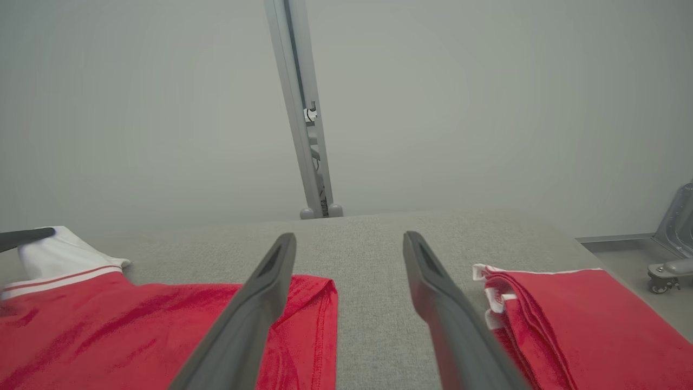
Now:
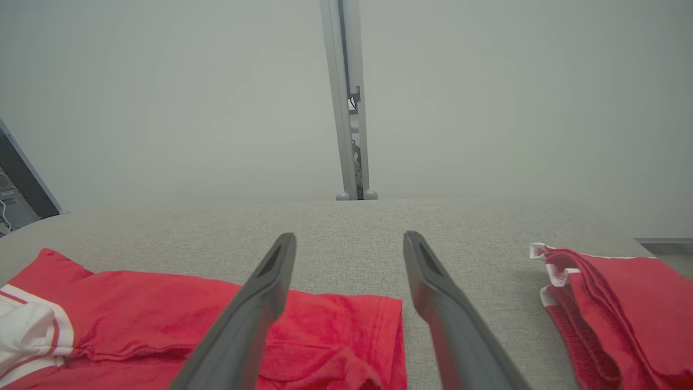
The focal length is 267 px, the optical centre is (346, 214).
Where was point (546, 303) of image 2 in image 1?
[490, 326]
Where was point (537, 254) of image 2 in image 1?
[479, 276]
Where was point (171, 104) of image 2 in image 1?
[117, 123]
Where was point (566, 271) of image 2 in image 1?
[503, 297]
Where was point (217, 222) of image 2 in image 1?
[162, 251]
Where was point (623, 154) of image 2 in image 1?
[573, 155]
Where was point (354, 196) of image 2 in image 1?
[319, 212]
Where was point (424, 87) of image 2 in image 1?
[379, 98]
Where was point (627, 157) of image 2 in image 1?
[577, 159]
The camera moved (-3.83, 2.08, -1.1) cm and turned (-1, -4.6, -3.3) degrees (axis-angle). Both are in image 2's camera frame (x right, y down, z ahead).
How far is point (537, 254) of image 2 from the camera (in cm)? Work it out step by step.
Match in image 1: (479, 276)
Lens distortion: small
Without the rotation = (479, 276) rotated by (1, 4.6, 3.3) degrees = (502, 282)
Disparity in x = 502 − 537 = -35 px
Pixels from centre = 502 − 346 = 156 px
Depth = (focal length × move right − pixels from centre × move ahead) / disparity = (267 × (-3.83) − 156 × (-1.1)) / (-35) = (-1022.61 − (-171.6)) / (-35) = -851.01 / (-35) = 24.3 cm
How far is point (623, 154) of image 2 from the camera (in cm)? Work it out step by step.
Match in image 1: (573, 155)
Lens distortion: too large to triangulate
Estimated depth ≈ 61.6 cm
